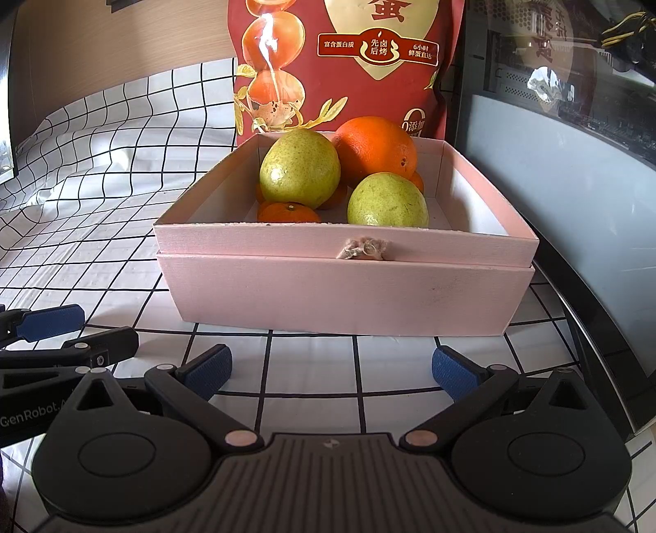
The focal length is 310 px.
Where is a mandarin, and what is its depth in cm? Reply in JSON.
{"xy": [279, 211], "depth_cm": 20.2}
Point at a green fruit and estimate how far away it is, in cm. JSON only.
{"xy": [301, 171], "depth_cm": 20.3}
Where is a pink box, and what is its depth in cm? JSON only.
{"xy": [458, 276], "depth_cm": 14.0}
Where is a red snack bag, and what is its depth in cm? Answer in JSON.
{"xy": [315, 62], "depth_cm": 25.1}
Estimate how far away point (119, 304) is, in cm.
18.5
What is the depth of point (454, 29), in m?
0.216
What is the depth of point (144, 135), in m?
0.342
